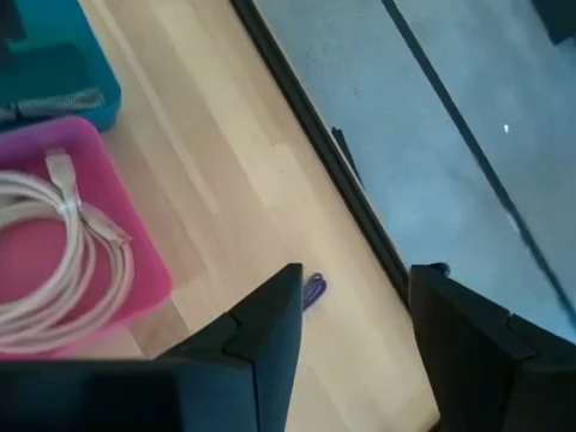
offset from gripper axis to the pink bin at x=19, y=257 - left: 292 millimetres, down: 107 millimetres
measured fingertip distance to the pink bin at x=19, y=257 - 383 millimetres
